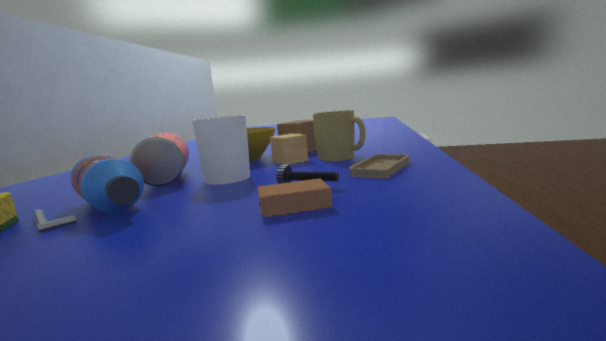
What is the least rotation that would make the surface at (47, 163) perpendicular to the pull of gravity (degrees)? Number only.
90
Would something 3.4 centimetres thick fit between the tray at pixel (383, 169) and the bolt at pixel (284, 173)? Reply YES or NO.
YES.
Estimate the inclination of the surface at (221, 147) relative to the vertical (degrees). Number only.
3
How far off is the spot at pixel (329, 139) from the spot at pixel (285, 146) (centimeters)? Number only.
7.7
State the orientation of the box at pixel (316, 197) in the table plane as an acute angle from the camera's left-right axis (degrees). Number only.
11
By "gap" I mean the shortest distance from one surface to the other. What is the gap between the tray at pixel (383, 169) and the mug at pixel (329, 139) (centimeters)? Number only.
3.3
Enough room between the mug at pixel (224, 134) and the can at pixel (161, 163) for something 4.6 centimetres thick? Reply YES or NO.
NO.
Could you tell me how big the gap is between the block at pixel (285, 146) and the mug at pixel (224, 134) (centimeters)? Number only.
7.3
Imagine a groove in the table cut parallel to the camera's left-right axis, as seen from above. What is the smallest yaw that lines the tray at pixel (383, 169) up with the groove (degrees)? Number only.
55
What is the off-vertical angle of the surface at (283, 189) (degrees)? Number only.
89
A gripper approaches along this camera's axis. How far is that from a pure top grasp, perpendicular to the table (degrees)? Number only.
78
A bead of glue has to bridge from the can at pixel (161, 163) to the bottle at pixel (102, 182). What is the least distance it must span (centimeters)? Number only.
1.5
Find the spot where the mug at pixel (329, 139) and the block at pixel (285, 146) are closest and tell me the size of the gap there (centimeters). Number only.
1.7
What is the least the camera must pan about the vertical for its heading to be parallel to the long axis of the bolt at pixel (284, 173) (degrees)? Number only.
66
